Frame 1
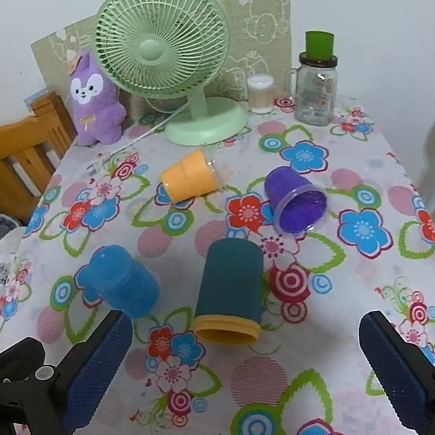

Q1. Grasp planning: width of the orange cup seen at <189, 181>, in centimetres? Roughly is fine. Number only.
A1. 7

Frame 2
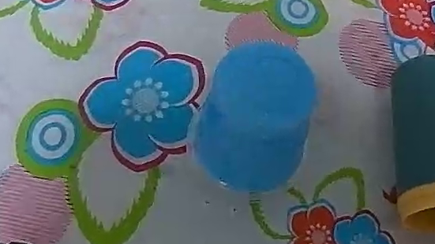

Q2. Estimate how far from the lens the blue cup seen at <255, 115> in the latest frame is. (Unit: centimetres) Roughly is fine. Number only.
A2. 24

